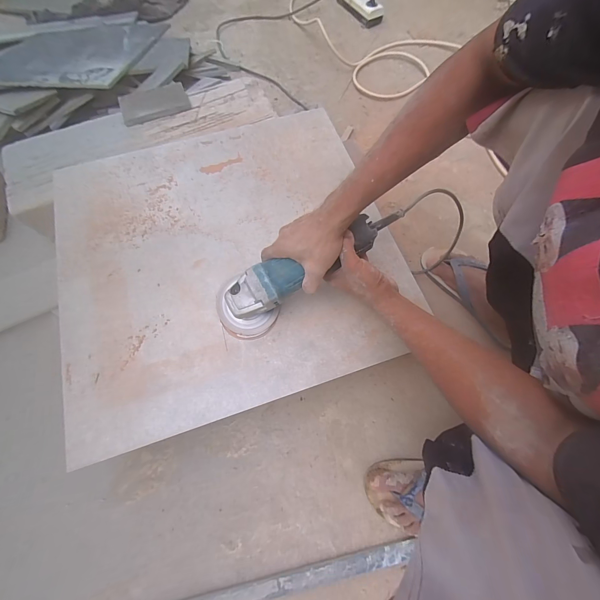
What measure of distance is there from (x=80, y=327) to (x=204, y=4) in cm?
120.0

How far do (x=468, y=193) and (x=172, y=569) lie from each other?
951 millimetres

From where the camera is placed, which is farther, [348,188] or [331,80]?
[331,80]

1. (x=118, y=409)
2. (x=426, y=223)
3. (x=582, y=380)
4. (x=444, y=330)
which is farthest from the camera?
(x=426, y=223)

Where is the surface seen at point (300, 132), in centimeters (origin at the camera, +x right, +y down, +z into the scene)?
(0.2, -36.8, 66.2)

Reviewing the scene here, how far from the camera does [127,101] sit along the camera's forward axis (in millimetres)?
688

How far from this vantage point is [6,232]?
2.241 ft

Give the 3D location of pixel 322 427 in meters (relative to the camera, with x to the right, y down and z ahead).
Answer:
(0.041, 0.231, 0.545)

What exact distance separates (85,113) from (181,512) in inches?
38.31

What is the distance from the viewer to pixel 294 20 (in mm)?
983

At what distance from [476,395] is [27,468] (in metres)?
0.71

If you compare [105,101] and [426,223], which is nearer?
[426,223]

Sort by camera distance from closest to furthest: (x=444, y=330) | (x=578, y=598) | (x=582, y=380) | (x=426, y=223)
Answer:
(x=578, y=598) < (x=582, y=380) < (x=444, y=330) < (x=426, y=223)

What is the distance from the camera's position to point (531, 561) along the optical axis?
6.48 inches

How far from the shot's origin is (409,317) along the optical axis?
1.229 ft

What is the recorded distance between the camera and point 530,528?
0.602 feet

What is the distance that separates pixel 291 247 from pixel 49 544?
61.4 centimetres

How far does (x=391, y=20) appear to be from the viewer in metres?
0.97

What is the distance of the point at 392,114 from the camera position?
834mm

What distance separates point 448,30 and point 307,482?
1314 mm

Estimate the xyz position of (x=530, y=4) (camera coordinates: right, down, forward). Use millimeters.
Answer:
(189, -243, 248)

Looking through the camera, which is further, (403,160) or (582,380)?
(403,160)

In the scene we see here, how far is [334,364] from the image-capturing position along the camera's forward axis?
47.7 centimetres
